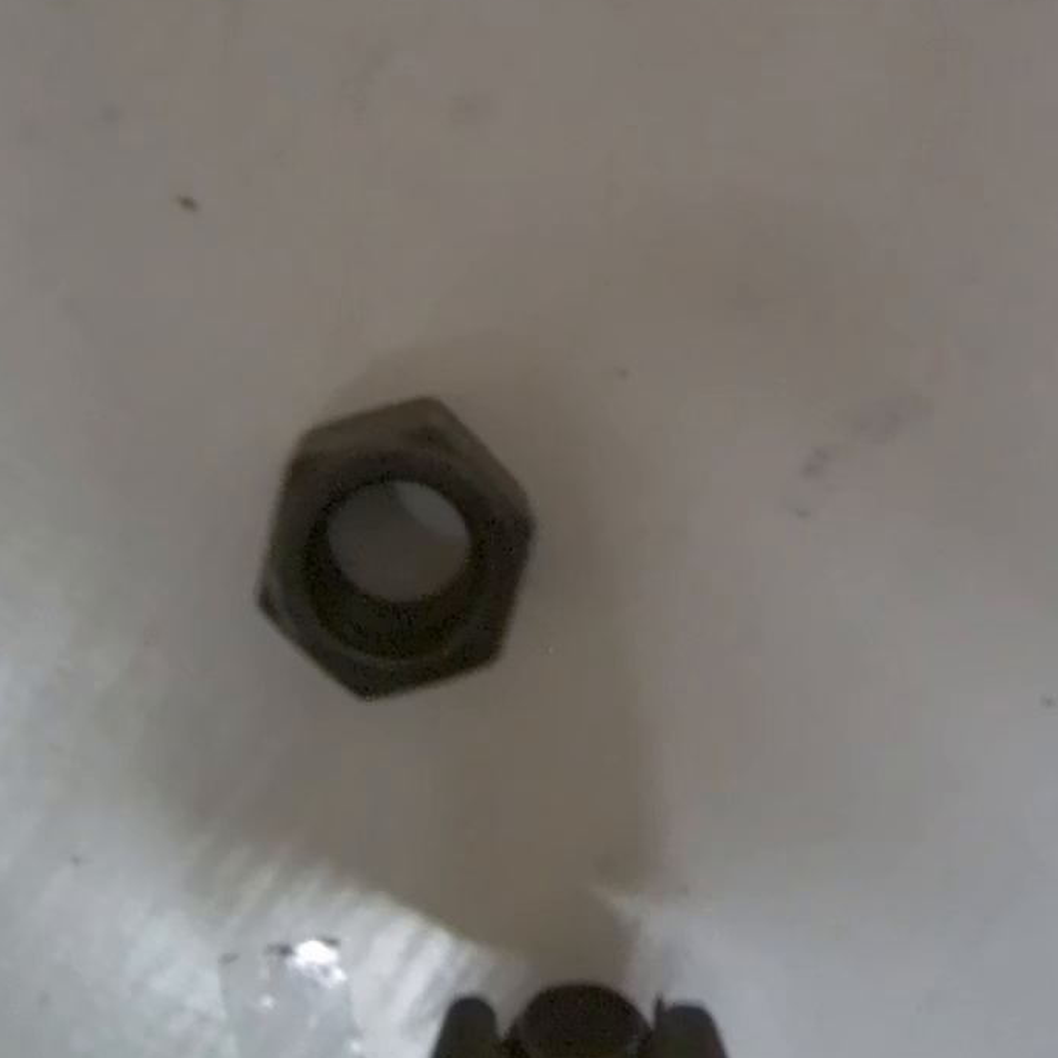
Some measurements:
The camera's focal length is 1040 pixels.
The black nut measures 2.0 centimetres across.
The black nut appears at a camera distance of 8.9 centimetres.
